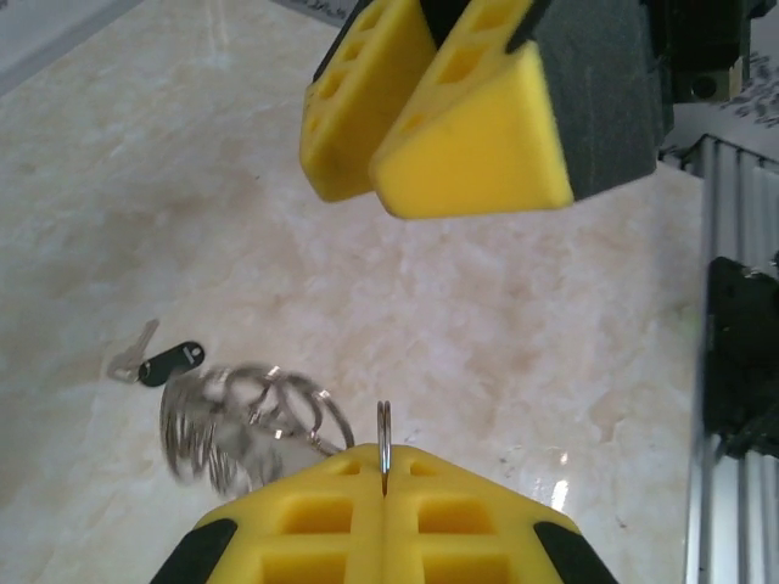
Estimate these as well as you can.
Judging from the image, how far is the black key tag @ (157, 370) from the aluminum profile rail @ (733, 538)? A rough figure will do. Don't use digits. Forty-four centimetres
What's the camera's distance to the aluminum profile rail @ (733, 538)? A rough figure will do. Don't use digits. Thirty-five centimetres
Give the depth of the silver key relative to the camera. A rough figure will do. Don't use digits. Thirty-five centimetres
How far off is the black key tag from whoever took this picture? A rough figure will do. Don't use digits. Thirty-five centimetres
